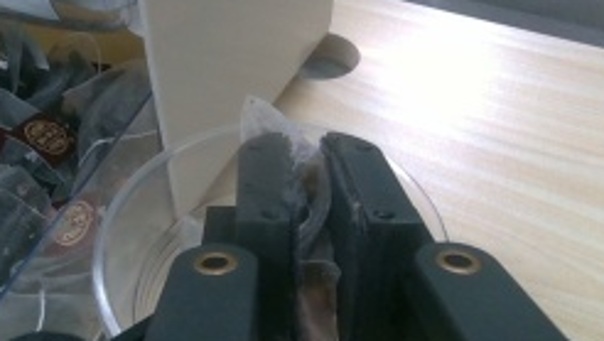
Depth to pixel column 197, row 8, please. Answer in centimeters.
Approx. 15.5 centimeters
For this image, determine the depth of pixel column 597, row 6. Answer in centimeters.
Approx. 167.8 centimeters
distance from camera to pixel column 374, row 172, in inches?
Approx. 3.6 inches
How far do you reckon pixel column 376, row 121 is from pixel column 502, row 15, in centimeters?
Approx. 152.0 centimeters
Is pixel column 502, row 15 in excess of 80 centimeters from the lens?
Yes
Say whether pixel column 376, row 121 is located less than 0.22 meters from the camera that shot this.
No
